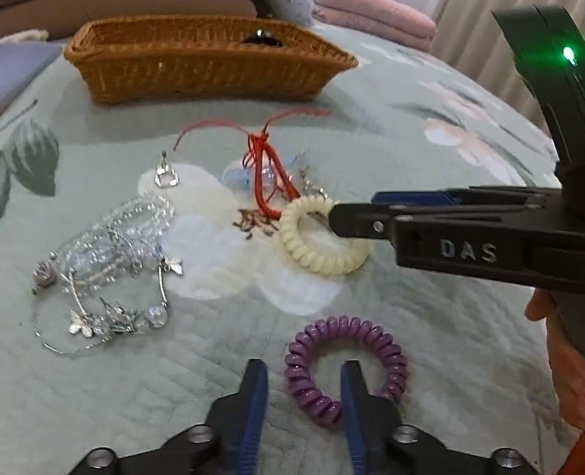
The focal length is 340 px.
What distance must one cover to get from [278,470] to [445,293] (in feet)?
0.470

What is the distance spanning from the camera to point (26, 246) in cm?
14.3

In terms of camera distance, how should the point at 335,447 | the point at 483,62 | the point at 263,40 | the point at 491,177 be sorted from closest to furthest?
the point at 335,447, the point at 263,40, the point at 491,177, the point at 483,62

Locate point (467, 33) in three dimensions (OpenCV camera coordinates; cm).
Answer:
(110.5, -139.1, 172.2)

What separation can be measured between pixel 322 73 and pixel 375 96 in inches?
6.78

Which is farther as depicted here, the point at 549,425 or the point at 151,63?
the point at 151,63

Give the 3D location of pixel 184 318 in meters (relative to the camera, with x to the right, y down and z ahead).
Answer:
(-0.047, 0.034, 0.139)

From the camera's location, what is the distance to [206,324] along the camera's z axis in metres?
0.141

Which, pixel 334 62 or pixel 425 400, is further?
pixel 334 62

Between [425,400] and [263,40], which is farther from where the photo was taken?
[263,40]

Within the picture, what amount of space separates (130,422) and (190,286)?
0.225ft

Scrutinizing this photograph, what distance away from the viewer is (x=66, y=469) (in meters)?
0.080

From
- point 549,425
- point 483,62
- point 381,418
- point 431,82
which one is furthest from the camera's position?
point 483,62

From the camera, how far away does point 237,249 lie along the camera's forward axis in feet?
0.577

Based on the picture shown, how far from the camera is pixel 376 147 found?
0.313m

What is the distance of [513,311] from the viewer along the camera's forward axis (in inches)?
7.79

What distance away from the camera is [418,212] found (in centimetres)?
12.5

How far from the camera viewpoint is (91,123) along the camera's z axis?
24.0 cm

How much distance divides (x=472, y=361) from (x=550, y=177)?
56.9 centimetres

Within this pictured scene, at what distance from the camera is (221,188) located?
0.210 meters

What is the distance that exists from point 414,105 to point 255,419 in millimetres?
517

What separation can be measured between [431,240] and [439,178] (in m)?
0.231

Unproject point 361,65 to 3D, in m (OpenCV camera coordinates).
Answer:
(0.133, -0.352, 0.615)
